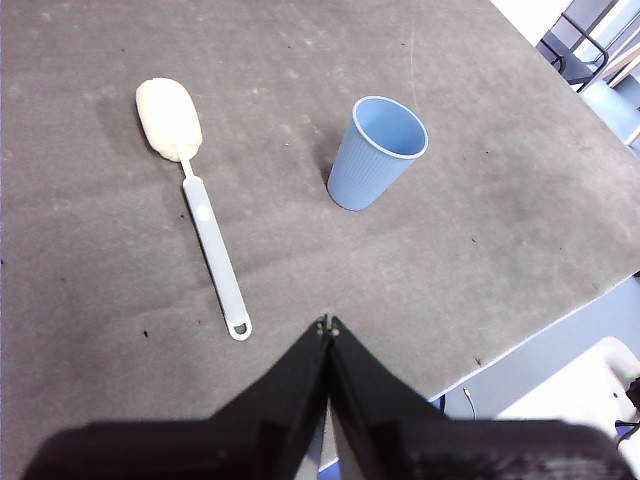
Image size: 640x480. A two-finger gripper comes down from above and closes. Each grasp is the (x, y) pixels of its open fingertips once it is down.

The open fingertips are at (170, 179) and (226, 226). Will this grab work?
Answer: Yes

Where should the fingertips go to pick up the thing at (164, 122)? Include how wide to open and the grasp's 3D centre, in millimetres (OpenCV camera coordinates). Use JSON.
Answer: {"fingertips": [[156, 189], [213, 174]], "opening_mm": 61, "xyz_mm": [-141, -59, 454]}

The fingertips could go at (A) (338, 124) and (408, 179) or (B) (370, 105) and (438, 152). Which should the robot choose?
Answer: A

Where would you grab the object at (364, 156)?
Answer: [[340, 120], [416, 169]]

